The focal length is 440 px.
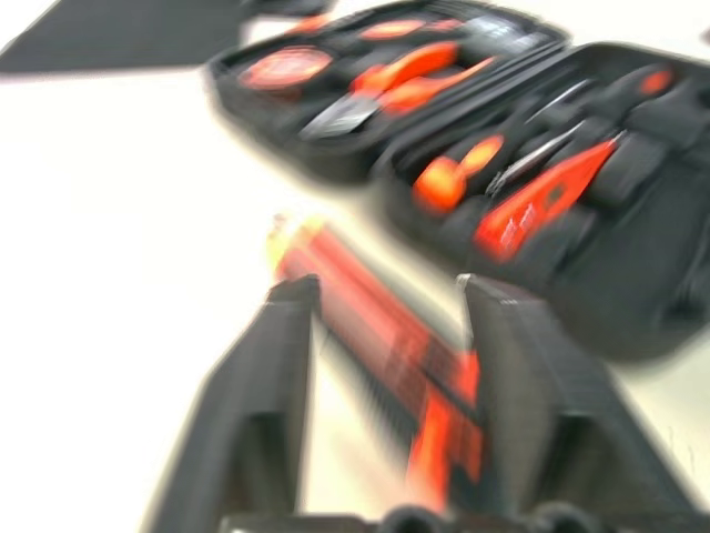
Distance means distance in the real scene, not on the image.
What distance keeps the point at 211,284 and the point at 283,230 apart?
0.042 meters

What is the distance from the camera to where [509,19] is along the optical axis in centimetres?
34.7

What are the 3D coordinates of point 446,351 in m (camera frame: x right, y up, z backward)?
(0.031, -0.029, -0.153)

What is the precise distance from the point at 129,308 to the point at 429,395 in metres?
0.121

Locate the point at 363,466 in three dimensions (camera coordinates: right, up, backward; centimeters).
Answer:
(0.2, -5.8, -13.0)

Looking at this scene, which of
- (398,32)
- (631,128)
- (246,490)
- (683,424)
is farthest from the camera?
(398,32)

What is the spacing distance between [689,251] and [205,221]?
21.5 centimetres

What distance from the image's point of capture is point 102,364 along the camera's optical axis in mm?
155

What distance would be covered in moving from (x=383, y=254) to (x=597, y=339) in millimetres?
89

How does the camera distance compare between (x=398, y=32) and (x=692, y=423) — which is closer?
(x=692, y=423)

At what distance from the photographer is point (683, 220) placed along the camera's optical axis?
0.658ft

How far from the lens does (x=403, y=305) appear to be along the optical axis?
165mm

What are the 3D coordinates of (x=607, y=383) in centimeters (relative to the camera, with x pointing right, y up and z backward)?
(4.3, -2.0, -7.5)

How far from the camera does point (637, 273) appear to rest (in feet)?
0.577

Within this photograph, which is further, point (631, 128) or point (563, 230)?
point (631, 128)

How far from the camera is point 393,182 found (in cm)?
19.3

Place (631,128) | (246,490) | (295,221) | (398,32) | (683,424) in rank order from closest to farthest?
(246,490), (683,424), (295,221), (631,128), (398,32)

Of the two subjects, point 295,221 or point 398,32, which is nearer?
point 295,221

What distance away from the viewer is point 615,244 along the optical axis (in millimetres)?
189

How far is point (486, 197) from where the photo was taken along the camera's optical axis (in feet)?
0.647

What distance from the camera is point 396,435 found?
13.1 cm

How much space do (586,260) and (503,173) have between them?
0.181 ft

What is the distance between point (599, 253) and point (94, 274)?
0.703 ft
